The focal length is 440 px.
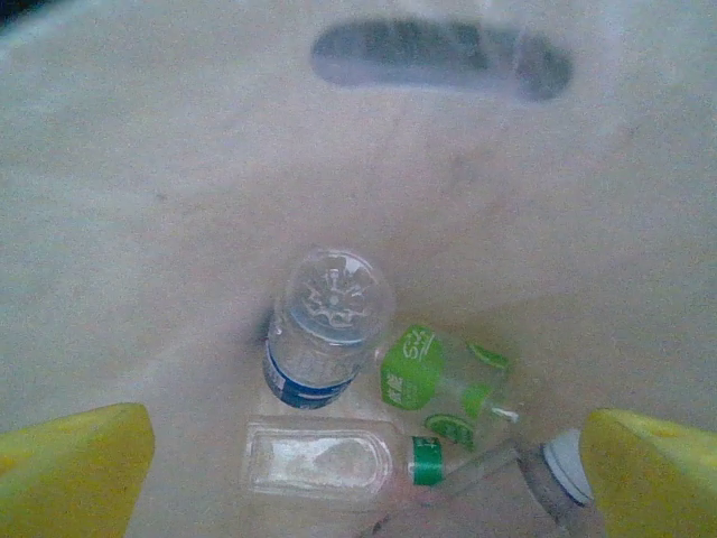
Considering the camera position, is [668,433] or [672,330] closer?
[668,433]

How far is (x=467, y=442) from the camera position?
288 millimetres

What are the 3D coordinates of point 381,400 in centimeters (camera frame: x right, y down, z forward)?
(1.7, 9.9, 32.5)

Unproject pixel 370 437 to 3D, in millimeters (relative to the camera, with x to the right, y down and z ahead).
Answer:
(8, 121, 312)

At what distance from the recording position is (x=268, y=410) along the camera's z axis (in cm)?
31.5

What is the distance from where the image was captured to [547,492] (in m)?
0.226

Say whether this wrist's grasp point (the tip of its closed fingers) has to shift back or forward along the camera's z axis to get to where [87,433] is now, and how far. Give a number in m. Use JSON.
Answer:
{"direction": "back", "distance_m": 0.018}

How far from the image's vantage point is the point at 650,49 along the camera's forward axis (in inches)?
4.62

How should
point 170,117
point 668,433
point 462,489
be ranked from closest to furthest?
point 668,433 < point 170,117 < point 462,489

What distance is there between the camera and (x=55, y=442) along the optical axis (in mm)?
72

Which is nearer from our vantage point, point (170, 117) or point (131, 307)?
point (170, 117)

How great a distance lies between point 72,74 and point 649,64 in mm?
157

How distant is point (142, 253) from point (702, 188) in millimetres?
196

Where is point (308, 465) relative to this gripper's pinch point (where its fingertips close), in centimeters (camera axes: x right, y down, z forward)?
(-3.6, 10.3, 21.0)

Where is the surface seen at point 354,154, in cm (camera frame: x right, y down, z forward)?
(-0.2, -4.9, 18.8)

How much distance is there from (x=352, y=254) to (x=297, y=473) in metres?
0.165

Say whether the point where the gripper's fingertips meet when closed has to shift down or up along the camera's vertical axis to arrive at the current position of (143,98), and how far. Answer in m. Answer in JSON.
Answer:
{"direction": "up", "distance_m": 0.086}

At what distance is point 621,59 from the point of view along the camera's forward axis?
12.3 cm

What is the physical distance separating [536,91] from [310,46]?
0.250ft

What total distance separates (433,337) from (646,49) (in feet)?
0.691

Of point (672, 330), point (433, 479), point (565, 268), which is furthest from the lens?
point (433, 479)

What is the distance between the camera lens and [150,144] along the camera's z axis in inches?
5.71

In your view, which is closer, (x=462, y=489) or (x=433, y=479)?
(x=462, y=489)

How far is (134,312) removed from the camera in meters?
0.181

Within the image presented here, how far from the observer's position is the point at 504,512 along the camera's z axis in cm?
23.4

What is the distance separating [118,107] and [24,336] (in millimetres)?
80

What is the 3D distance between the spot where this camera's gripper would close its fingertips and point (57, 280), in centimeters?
11.5
